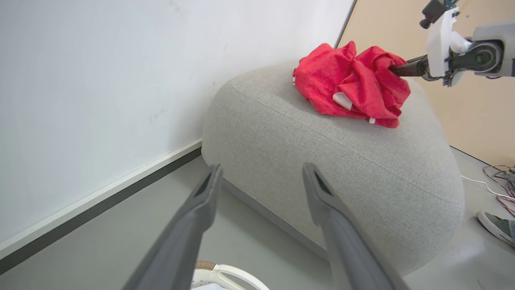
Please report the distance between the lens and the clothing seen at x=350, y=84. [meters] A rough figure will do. 0.36 m.
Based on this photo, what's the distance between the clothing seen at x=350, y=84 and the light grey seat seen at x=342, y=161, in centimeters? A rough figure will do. 14 cm.
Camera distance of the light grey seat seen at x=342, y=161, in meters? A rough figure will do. 0.34 m.
